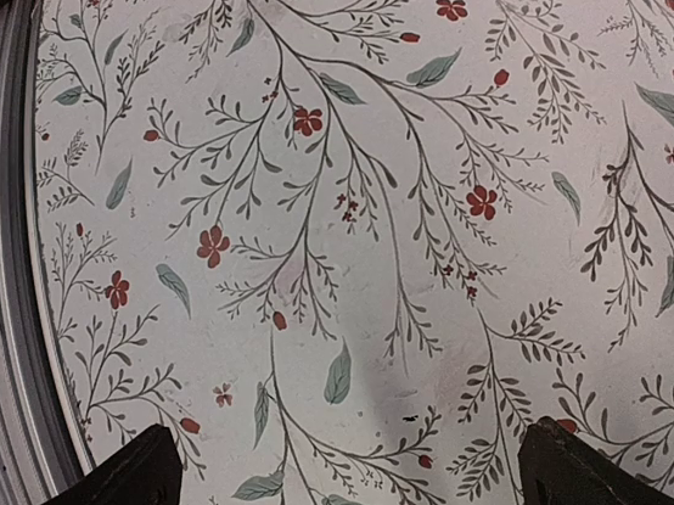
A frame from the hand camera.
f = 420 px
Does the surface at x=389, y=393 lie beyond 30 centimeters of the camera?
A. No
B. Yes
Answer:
A
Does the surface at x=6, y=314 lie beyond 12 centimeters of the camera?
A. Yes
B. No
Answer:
A
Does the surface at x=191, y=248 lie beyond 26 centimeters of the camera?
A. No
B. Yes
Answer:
A
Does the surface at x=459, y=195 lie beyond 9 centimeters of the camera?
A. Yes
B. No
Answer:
A
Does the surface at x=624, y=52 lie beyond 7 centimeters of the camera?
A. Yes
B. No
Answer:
A
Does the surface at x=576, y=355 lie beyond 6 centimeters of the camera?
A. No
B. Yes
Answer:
B
